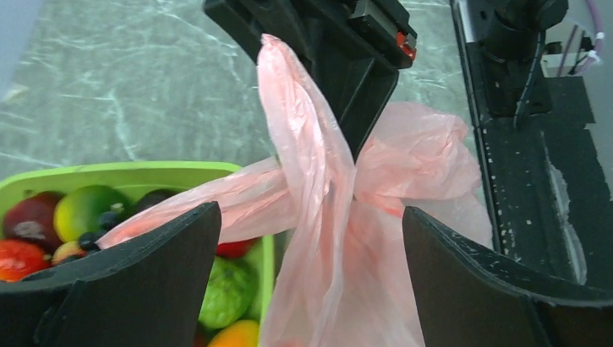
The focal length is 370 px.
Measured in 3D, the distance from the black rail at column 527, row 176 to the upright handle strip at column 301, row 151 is 0.334 m.
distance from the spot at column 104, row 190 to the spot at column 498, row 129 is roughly 0.465 m
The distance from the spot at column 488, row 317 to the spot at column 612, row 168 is 0.423 m.
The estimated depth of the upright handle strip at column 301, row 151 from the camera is 0.164 m.
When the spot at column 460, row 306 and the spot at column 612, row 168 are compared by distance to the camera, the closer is the spot at column 460, row 306.
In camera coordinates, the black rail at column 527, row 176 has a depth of 0.390 m.
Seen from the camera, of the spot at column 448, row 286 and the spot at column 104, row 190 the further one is the spot at column 104, row 190.
